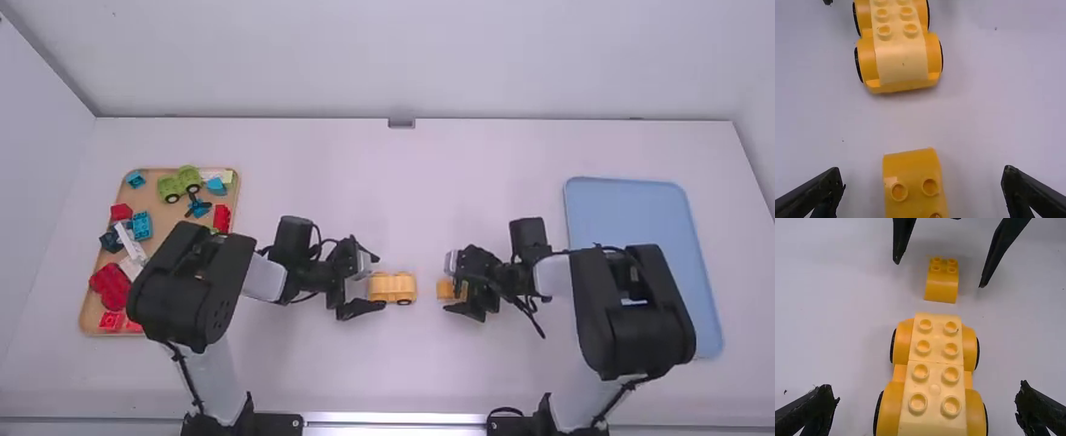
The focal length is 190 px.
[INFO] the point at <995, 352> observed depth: 15.9 cm
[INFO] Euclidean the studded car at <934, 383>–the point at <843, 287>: 15.3 cm
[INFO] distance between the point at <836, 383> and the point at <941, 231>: 27.0 cm
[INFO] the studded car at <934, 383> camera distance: 10.1 cm
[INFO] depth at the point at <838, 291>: 19.8 cm
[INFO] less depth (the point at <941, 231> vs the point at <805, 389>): the point at <805, 389>
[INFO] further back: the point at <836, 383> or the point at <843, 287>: the point at <843, 287>
